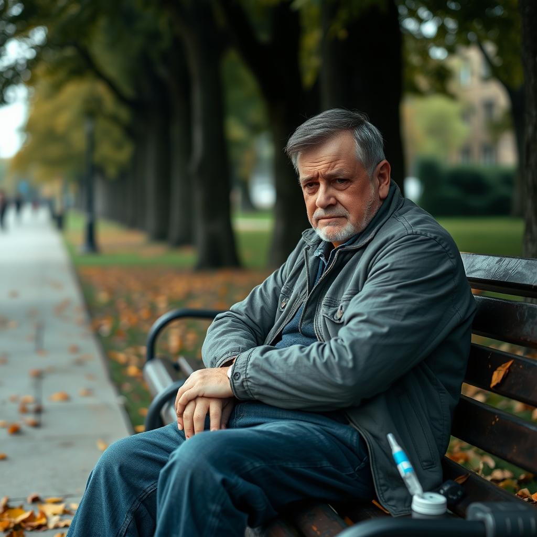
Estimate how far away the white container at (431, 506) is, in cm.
214.8
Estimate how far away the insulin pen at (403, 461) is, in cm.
224.0
